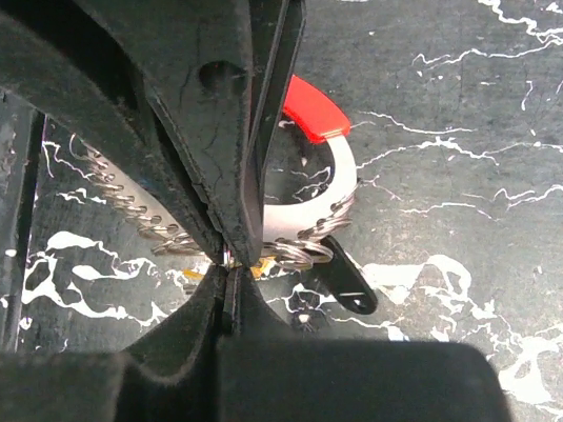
farthest of the surface at [554, 287] and the surface at [108, 104]:
The surface at [554, 287].
camera-to-surface at [56, 159] distance:
23.0 cm.
farther from camera (the surface at [89, 207] vs the surface at [173, 42]):
The surface at [89, 207].
depth to the surface at [530, 189]:
20.4 cm.
the surface at [504, 94] depth value:
20.9 cm.
the surface at [108, 104] → the surface at [554, 287] length:
19.6 cm.
